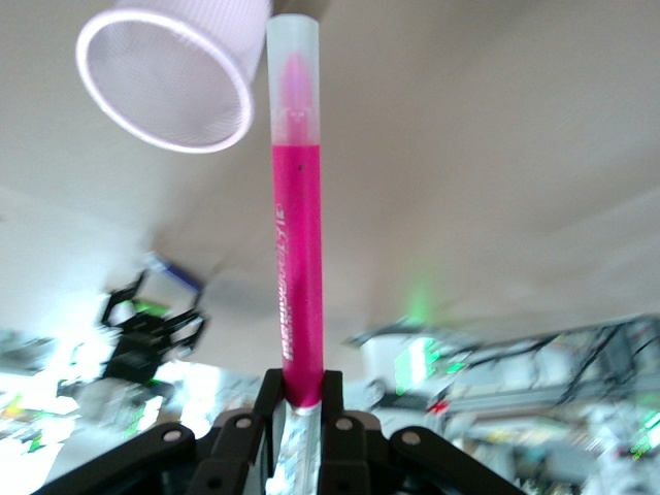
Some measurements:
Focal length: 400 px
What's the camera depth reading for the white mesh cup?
243 millimeters or so.
